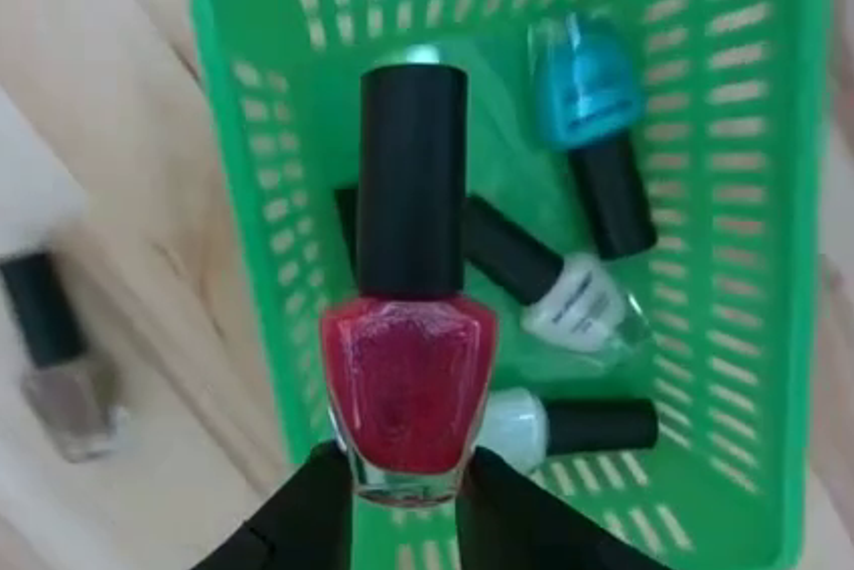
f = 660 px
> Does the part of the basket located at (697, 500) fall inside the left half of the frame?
no
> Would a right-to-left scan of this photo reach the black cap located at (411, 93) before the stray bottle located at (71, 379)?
yes
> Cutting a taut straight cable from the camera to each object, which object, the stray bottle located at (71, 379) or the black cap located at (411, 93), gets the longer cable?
the stray bottle
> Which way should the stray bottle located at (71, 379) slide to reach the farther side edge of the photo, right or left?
right
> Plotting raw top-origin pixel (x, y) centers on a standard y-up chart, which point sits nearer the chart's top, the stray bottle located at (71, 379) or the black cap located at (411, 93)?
the stray bottle
